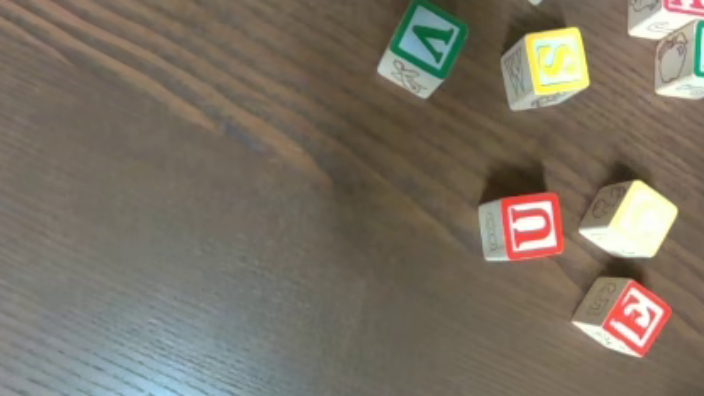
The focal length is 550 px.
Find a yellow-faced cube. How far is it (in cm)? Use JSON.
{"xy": [632, 214], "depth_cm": 27.4}
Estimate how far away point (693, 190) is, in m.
0.314
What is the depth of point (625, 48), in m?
0.305
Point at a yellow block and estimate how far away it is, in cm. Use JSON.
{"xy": [554, 46], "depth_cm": 26.5}
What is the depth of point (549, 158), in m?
0.299
